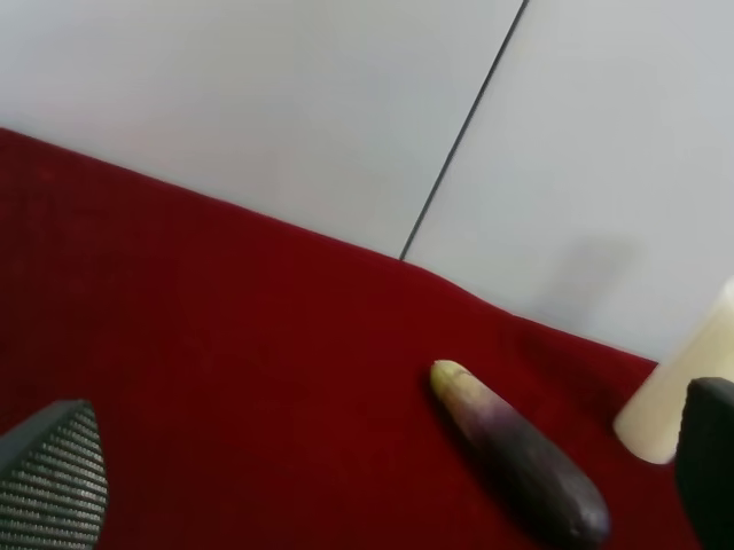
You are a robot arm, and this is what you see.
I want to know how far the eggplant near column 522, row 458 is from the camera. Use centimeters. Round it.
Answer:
44 centimeters.
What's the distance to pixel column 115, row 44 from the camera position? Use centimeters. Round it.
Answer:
51 centimeters.
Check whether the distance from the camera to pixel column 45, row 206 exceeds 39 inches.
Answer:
No.
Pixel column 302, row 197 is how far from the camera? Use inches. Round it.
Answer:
23 inches.
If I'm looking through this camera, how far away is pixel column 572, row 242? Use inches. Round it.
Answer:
23 inches.
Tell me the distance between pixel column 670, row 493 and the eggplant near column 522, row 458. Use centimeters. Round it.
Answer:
15 centimeters.
